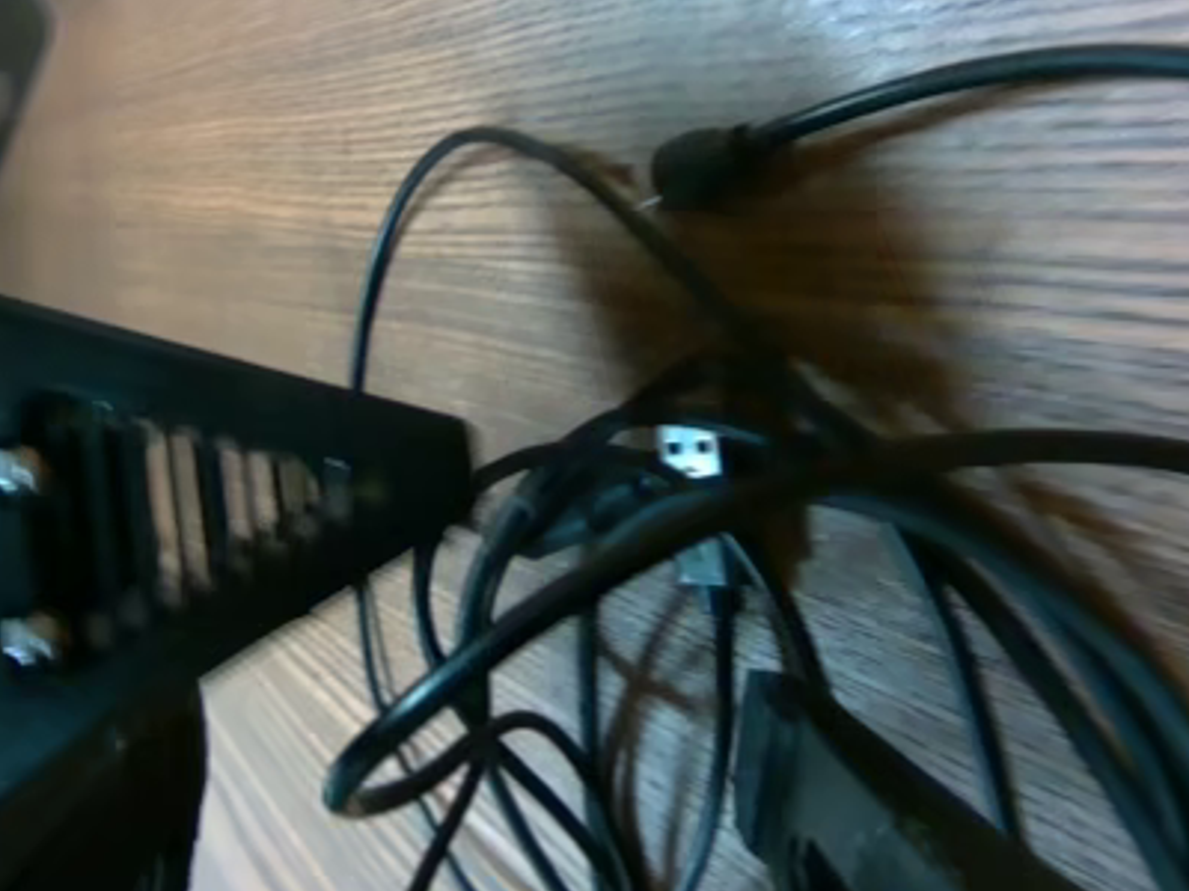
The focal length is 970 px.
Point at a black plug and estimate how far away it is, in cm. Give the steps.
Location: (705, 167)
Edge pixels: (651, 174), (763, 160)
Size in pixels = √((763 − 651)² + (174 − 160)²) = 113 px
True size ≈ 1.9 cm
Depth = focal length × true size / size in pixels = 970 × 1.9 / 113 = 16.3 cm
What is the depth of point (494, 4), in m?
0.208
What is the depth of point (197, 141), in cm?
36.0
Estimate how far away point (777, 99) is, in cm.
15.1
